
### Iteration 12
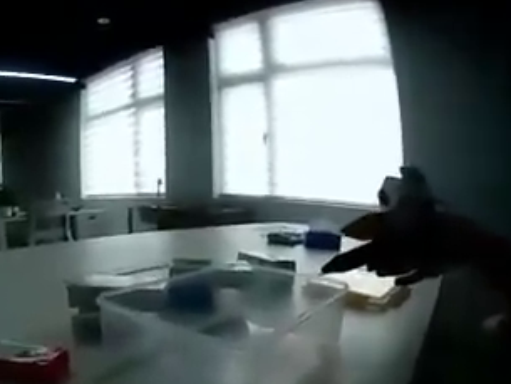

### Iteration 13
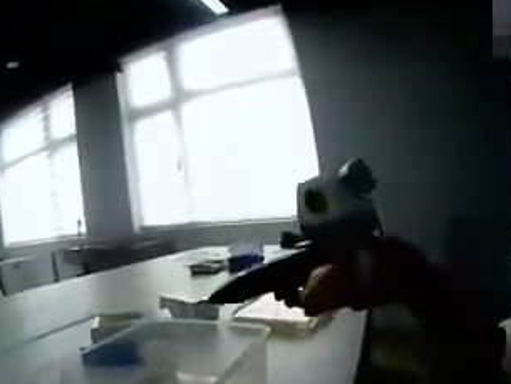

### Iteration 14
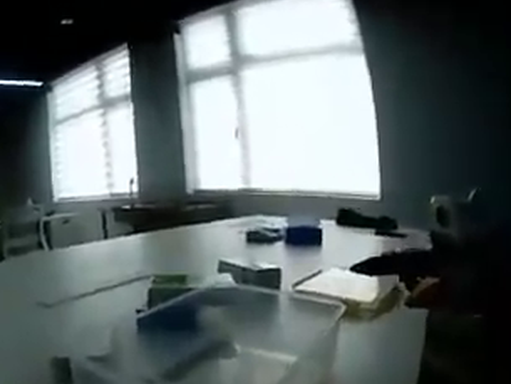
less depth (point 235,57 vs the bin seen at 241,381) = The bin seen at 241,381
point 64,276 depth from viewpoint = 0.75 metres
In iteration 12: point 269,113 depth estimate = 3.06 metres
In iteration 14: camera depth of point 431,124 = 2.23 metres
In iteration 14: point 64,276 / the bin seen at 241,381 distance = 0.62 metres
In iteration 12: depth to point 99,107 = 4.50 metres
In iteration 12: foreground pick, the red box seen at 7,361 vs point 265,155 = The red box seen at 7,361
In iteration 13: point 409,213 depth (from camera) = 2.32 metres
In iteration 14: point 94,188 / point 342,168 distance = 3.09 metres
